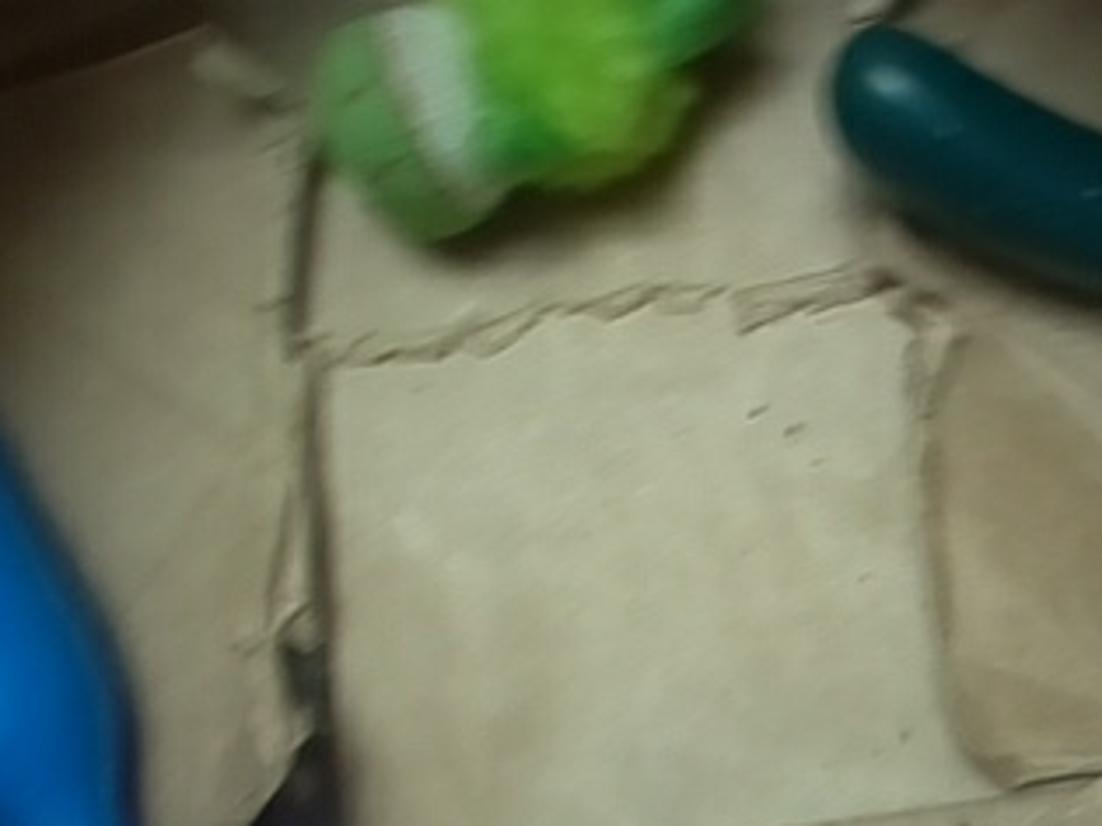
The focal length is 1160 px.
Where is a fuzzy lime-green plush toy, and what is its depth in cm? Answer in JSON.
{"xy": [568, 22], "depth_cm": 16.8}
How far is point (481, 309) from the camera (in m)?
0.20
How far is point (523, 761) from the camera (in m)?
0.19
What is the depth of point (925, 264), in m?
0.19
